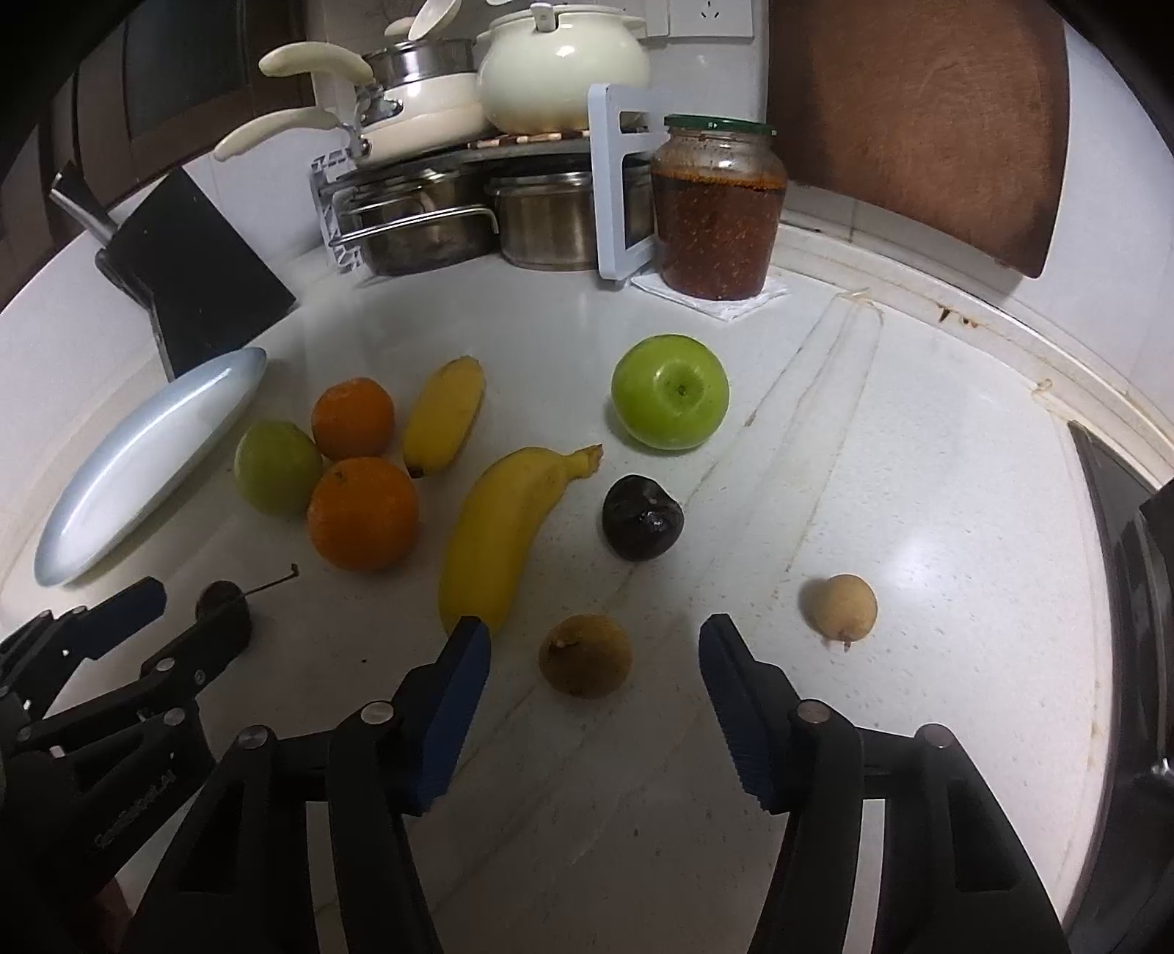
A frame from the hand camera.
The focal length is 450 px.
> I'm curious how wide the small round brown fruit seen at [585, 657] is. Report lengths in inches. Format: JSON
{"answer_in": 1.1}
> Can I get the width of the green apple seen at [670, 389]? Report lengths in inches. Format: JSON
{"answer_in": 1.9}
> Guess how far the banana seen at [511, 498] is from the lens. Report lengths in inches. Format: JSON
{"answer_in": 6.3}
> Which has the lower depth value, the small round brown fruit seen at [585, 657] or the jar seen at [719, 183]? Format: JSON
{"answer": "small round brown fruit"}
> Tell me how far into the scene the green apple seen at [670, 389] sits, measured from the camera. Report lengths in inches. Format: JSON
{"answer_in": 6.9}
